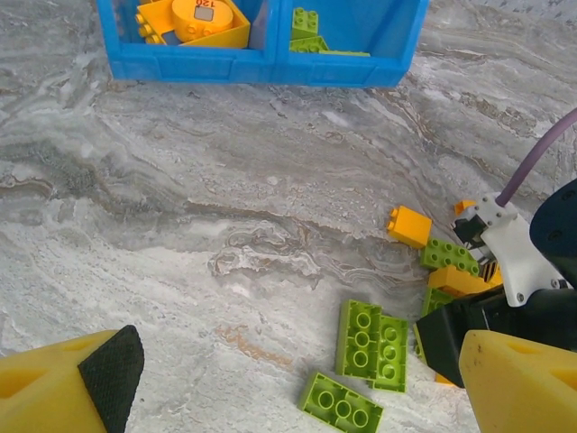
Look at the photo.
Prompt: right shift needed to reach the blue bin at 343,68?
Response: yes

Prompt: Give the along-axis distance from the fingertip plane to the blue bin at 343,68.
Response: 0.334m ahead.

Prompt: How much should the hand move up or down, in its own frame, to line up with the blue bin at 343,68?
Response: It's 0.053m up in the gripper's frame.

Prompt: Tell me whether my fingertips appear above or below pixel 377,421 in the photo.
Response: The fingertips appear above pixel 377,421 in the photo.

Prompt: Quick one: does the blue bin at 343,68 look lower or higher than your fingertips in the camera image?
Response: The blue bin at 343,68 is higher in the camera image.

